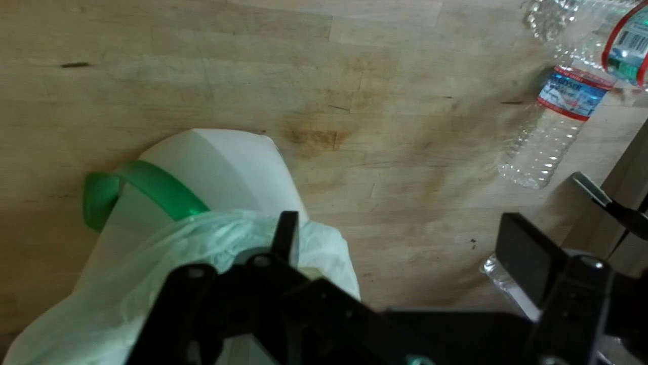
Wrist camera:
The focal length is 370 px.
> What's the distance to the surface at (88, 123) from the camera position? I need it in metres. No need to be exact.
Estimated at 0.33 m.
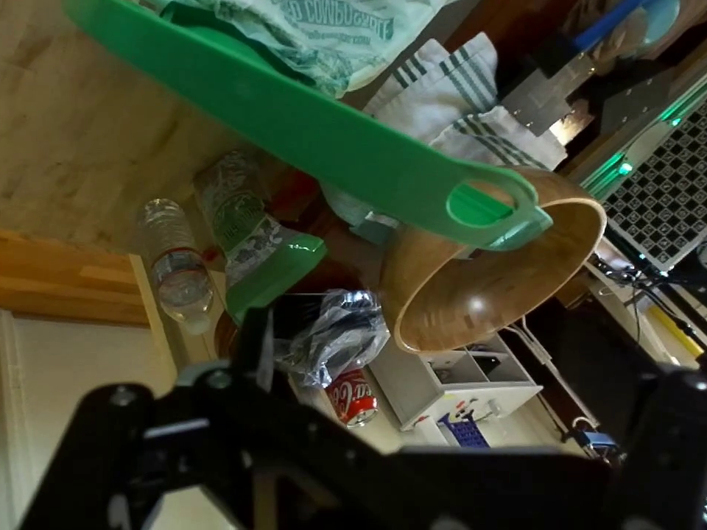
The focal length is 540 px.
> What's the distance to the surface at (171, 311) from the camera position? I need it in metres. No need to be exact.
Estimated at 0.63 m.
